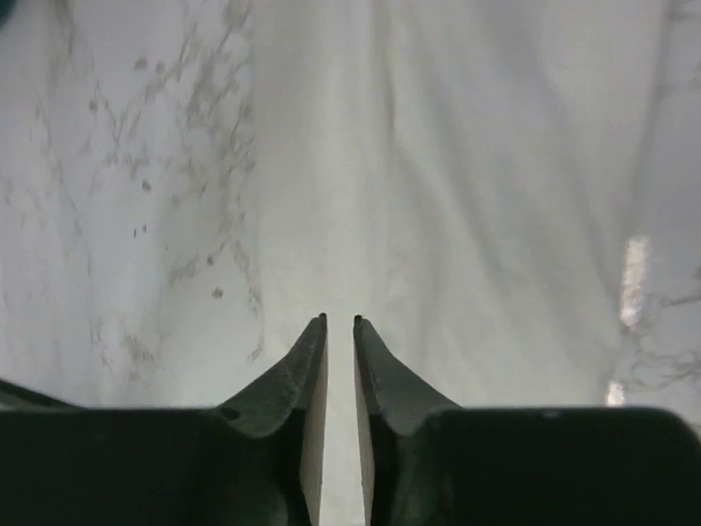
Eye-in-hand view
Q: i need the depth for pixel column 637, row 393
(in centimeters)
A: 23.4
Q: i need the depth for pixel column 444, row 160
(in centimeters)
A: 25.2
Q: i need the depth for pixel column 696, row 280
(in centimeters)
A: 21.7
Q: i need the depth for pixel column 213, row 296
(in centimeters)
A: 34.1
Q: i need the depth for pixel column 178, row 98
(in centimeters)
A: 32.7
